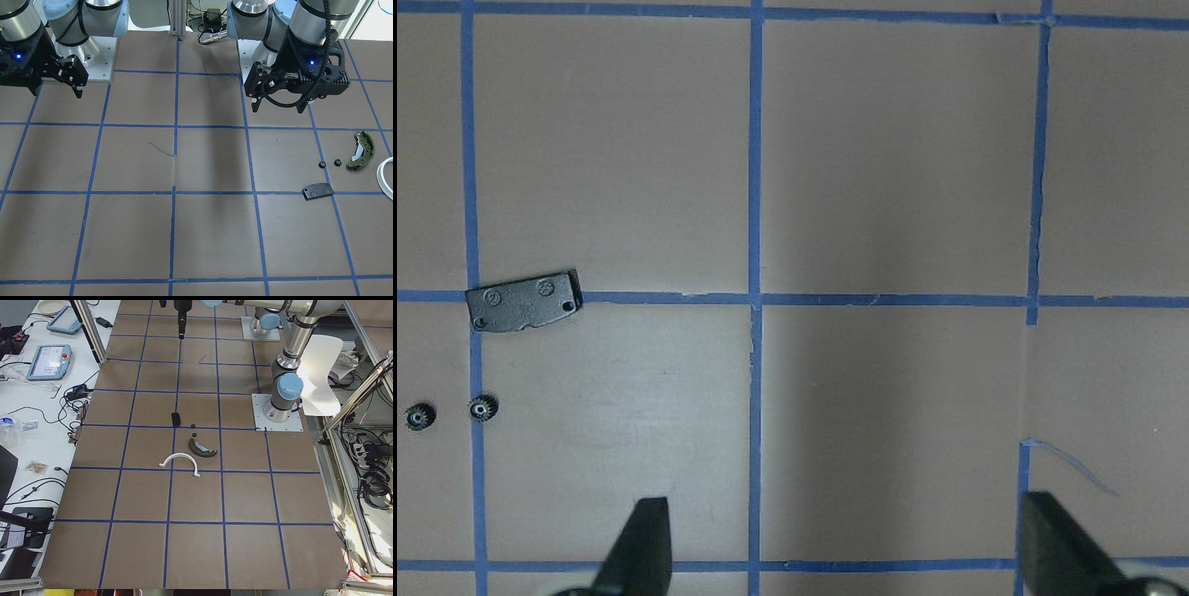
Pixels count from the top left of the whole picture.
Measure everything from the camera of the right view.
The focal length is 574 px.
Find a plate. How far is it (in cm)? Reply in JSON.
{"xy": [522, 303], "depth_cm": 48.1}
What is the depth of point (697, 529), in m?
0.51
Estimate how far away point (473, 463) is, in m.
0.50
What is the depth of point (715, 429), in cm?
50.3
